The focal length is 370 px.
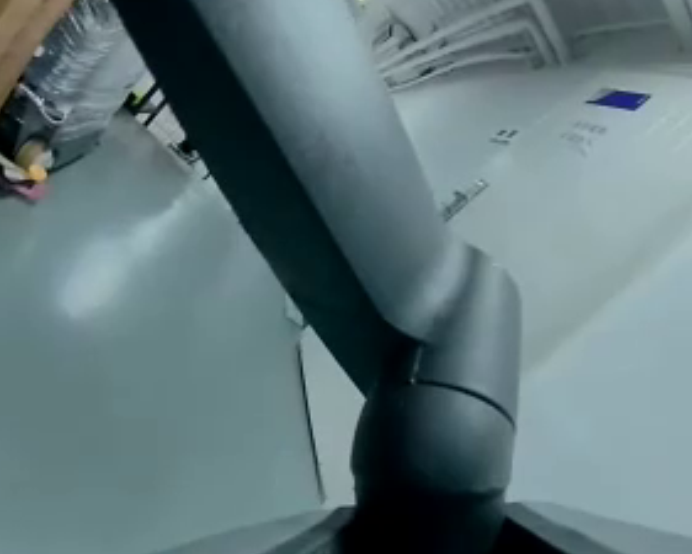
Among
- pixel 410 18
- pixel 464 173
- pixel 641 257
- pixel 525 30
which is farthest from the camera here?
pixel 410 18

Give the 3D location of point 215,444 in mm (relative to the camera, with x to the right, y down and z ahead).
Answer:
(-399, 477, 1030)

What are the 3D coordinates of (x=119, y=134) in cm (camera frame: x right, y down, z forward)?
(-153.1, -96.6, 237.5)

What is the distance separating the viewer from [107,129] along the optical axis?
7.427 feet

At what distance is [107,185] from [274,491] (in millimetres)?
1593

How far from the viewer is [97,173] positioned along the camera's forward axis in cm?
174.3

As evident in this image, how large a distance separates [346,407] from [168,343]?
2.125 feet

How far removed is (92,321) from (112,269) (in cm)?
31.9

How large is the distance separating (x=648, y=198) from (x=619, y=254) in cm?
23.5

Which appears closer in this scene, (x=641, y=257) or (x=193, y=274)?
(x=641, y=257)

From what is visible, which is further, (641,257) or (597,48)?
(597,48)

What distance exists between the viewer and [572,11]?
6.253 feet

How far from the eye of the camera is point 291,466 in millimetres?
1149

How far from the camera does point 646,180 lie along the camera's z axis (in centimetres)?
89.5

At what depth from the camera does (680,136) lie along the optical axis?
0.892 metres

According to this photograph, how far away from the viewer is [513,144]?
1.625m

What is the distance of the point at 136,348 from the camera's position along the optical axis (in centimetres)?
111.6

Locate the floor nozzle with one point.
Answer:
(434, 449)
